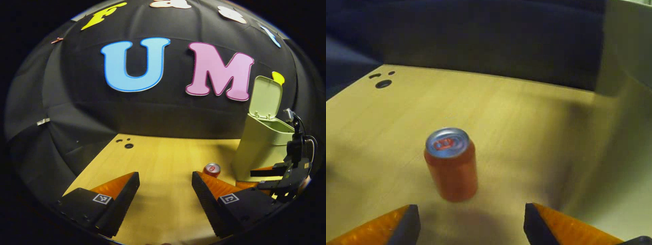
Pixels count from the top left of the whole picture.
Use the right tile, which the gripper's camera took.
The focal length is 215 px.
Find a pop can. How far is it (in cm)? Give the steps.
Pixel: (451, 164)
Endpoints: (428, 167), (475, 163)
Span in pixels = sqrt((475 - 428)**2 + (167 - 163)**2) = 47 px
True span ~ 5.4 cm
Distance = focal length * true span / span in pixels = 215 * 5.4 / 47 = 24.7 cm
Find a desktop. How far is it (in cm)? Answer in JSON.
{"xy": [342, 160], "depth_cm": 37.7}
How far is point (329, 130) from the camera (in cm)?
45.8
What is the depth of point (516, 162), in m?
0.34
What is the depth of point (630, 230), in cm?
12.1
